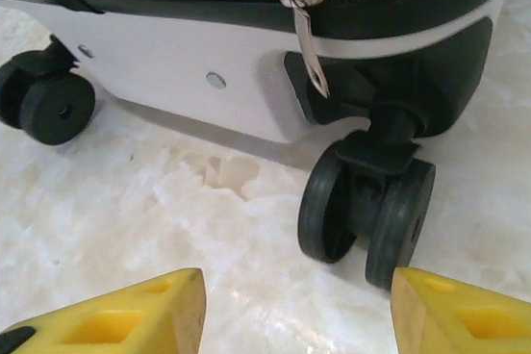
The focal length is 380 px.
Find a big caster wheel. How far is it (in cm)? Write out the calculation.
Location: (57, 111)
Edge pixels: (37, 140), (76, 75)
Size in the image = sqrt((76 - 37)^2 + (140 - 75)^2) = 76 px
Real size ≈ 5.3 cm
Distance = focal length * real size / size in the image = 380 * 5.3 / 76 = 26.5 cm
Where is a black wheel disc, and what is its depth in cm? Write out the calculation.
Location: (396, 231)
Edge pixels: (378, 285), (421, 161)
Size in the image = sqrt((421 - 378)^2 + (285 - 161)^2) = 131 px
Real size ≈ 5.2 cm
Distance = focal length * real size / size in the image = 380 * 5.2 / 131 = 15.1 cm
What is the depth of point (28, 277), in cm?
24.2
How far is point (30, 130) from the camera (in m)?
0.255
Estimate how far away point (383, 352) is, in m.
0.163
